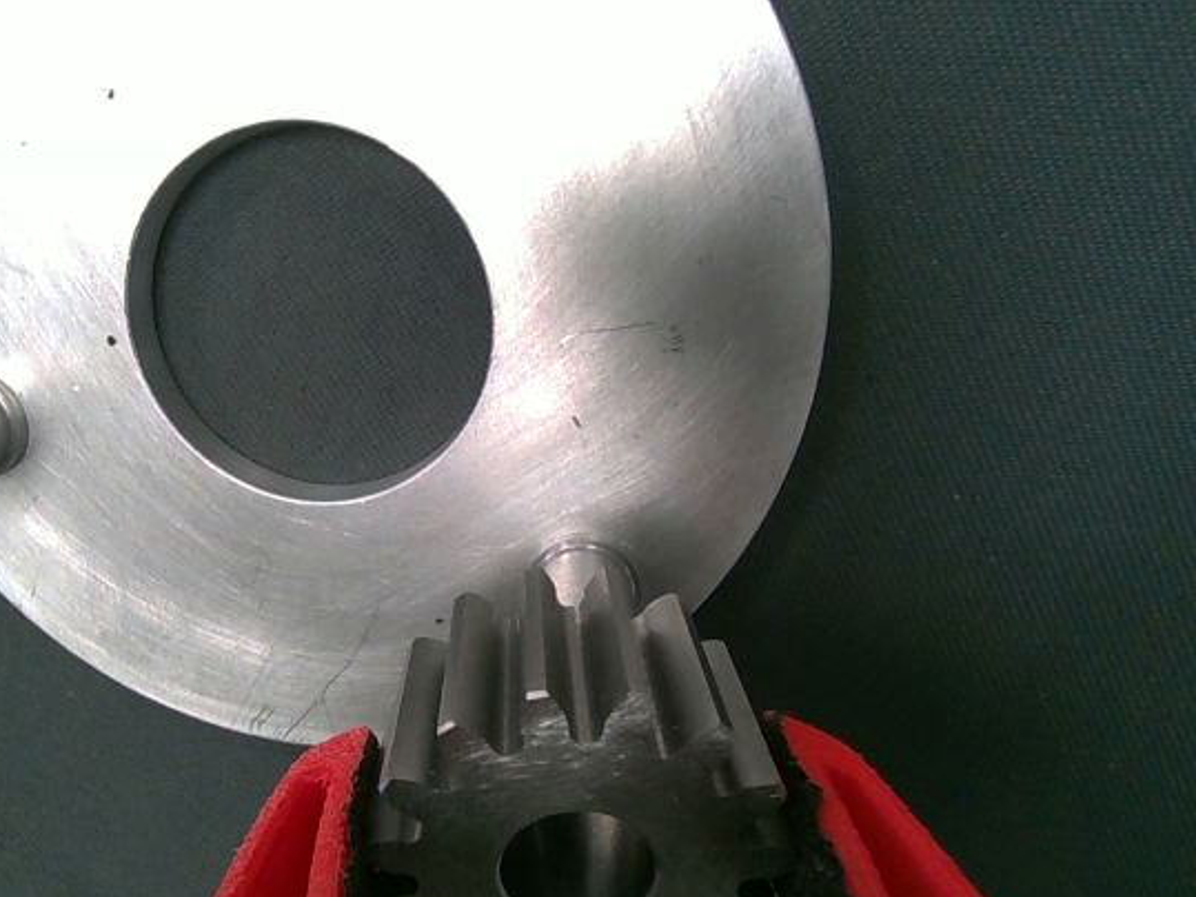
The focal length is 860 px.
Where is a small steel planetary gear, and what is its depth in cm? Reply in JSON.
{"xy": [582, 798], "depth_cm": 7.7}
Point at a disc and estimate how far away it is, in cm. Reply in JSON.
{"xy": [622, 147], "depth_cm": 9.8}
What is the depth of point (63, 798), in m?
0.15
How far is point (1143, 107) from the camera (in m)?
0.10
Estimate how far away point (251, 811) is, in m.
0.15
